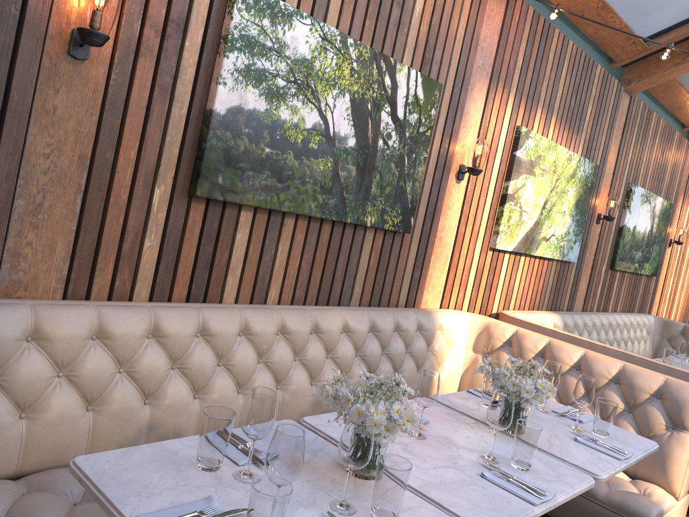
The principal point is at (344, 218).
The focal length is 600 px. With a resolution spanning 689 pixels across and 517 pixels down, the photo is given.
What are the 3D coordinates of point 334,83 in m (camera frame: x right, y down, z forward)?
(-0.05, -0.72, 3.18)

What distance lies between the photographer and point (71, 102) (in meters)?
2.32

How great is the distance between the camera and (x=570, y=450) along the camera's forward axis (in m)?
2.41

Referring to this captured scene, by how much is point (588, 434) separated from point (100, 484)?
6.87 ft

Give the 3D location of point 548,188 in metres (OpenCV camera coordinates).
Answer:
(1.78, -0.26, 5.20)

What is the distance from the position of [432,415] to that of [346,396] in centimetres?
89

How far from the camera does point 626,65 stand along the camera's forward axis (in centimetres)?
616

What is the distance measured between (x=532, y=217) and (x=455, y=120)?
1421 millimetres

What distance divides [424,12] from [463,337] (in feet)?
7.30

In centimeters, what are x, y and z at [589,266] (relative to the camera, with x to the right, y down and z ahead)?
(261, 52, 636)

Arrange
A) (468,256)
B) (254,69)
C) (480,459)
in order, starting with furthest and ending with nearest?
(468,256) > (254,69) > (480,459)

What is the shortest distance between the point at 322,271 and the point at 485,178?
1.72m

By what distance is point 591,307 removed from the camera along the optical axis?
657cm

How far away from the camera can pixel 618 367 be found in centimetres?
364

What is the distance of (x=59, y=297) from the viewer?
7.92 feet

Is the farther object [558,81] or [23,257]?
[558,81]

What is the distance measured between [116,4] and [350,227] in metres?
1.82

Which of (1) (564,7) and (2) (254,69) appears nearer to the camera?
(2) (254,69)

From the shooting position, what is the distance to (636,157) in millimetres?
6763

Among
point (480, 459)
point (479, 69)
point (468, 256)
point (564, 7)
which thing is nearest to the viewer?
point (480, 459)

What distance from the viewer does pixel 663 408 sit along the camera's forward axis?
3396mm

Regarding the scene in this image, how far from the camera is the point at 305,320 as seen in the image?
314 cm
